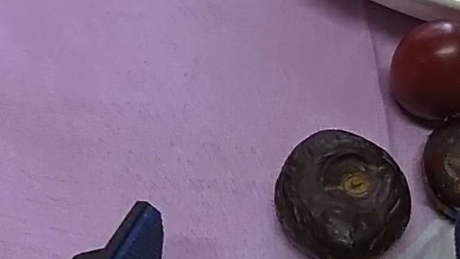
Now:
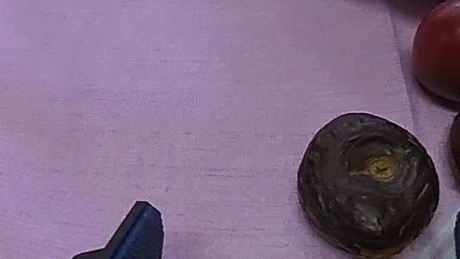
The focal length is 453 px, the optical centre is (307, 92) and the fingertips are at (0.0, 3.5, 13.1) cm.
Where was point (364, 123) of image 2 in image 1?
[340, 140]
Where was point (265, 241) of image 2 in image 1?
[244, 251]
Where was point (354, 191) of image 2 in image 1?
[328, 206]
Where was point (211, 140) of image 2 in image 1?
[195, 153]
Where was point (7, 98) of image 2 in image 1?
[4, 104]
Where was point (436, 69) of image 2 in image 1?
[413, 89]
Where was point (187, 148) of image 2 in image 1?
[173, 159]
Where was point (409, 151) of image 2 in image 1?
[383, 168]
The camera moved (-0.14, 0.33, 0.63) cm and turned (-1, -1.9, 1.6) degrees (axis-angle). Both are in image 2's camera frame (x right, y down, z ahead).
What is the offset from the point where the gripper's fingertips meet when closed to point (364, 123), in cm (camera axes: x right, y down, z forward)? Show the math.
Same point in image 1: (340, 140)
Lens distortion: small
With the camera's turn undone = (340, 140) rotated by (1, 1.9, -1.6) degrees = (356, 131)
Disparity in x = 356 - 364 = -8 px, too small to triangulate
Depth by eye ≈ 14.0 cm
Right of the camera = (x - centre x) * depth / focal length = (364 - 307) * 14.0 / 453 = 1.8 cm
Down from the camera = (y - centre y) * depth / focal length = (123 - 92) * 14.0 / 453 = 1.0 cm
Offset = (right, down, depth) - fingertips = (1.8, 1.0, 14.0) - (0.0, 3.5, 13.1) = (1.8, -2.5, 0.9) cm
Between the fingers? no
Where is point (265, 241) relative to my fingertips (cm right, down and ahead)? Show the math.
Same point in image 1: (244, 251)
Lens distortion: small
With the camera's turn undone = (244, 251) rotated by (1, 1.9, -1.6) degrees = (264, 243)
Disparity in y = 243 - 241 = 2 px, too small to triangulate
Depth by eye ≈ 13.6 cm
Right of the camera ≈ -1.3 cm
Down from the camera ≈ 4.7 cm
Offset = (right, down, depth) - fingertips = (-1.3, 4.7, 13.6) - (0.0, 3.5, 13.1) = (-1.3, 1.2, 0.5) cm
Between the fingers? maybe
